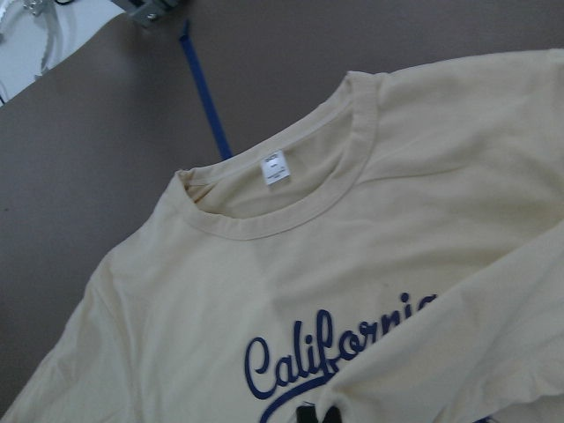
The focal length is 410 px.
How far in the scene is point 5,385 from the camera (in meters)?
0.44

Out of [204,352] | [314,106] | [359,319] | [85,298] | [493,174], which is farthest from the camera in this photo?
[85,298]

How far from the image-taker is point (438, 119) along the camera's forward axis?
0.955 feet

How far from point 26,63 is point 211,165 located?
1.431 feet

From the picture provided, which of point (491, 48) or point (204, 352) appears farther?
point (204, 352)

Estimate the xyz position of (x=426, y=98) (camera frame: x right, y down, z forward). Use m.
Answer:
(0.103, -0.081, 0.295)

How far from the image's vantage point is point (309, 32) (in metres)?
0.33

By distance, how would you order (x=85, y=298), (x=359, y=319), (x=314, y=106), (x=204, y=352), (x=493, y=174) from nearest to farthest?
(x=493, y=174)
(x=359, y=319)
(x=314, y=106)
(x=204, y=352)
(x=85, y=298)

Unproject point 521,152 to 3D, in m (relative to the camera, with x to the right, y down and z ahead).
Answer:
(0.158, -0.039, 0.269)

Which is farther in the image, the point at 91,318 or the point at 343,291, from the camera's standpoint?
the point at 91,318

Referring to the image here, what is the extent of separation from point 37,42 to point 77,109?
0.871 ft

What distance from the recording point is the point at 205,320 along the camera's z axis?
0.35m

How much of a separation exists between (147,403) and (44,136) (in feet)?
0.97

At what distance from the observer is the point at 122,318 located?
38.8 centimetres

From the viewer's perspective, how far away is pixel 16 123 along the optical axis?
0.46 m

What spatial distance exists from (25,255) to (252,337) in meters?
0.28

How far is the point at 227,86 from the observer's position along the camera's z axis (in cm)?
35.8

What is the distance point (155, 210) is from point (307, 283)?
159 mm

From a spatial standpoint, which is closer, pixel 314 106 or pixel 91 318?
pixel 314 106

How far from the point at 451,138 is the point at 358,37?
0.11m

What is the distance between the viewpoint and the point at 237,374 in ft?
1.10

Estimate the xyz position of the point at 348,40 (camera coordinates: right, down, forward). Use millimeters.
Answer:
(51, -133, 320)

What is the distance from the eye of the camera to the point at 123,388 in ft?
1.25
